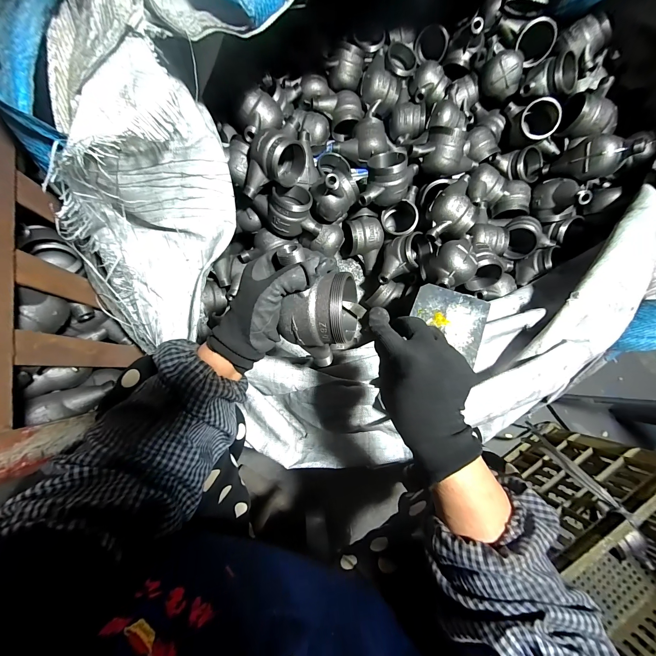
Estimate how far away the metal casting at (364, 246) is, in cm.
64.9
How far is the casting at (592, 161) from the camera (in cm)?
59.4
